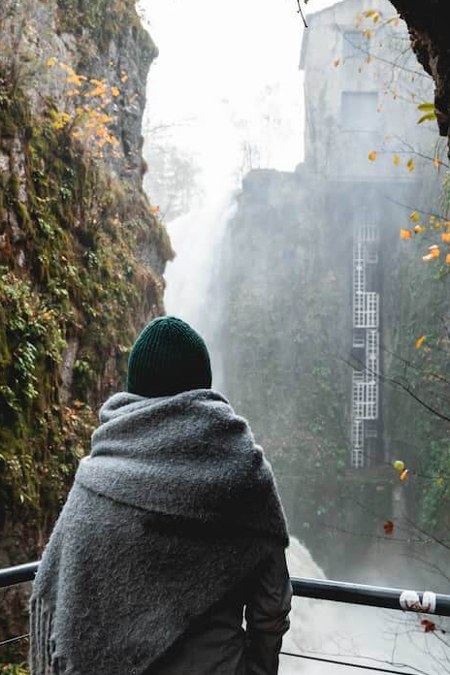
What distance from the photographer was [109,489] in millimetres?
1449

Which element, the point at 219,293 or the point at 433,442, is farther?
the point at 219,293

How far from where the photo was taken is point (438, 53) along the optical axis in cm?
258

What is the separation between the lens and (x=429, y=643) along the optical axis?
48.9 ft

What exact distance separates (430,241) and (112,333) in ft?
51.4

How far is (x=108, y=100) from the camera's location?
1097cm

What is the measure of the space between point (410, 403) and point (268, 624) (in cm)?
2214

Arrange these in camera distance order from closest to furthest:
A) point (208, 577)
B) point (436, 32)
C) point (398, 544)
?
point (208, 577) → point (436, 32) → point (398, 544)

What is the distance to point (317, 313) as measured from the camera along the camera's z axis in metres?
26.4

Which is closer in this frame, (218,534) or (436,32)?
(218,534)

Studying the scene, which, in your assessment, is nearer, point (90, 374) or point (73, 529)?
point (73, 529)

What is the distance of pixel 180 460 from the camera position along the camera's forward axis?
4.78 ft

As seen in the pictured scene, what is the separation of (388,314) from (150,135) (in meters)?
16.1

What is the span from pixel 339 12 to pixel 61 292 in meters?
22.7

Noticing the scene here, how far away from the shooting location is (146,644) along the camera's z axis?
55.7 inches

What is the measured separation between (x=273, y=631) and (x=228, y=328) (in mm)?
25404

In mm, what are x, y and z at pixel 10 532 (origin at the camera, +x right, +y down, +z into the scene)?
(-2056, 1870, 6376)

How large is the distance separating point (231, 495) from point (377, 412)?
24.0 meters

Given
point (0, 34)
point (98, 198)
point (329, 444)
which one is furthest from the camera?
point (329, 444)

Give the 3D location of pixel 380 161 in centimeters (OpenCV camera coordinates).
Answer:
(580, -656, 2751)

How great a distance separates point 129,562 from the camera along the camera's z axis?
143 centimetres

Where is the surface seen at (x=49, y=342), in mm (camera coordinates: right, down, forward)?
(-1969, 63, 7687)

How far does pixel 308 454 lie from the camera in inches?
950
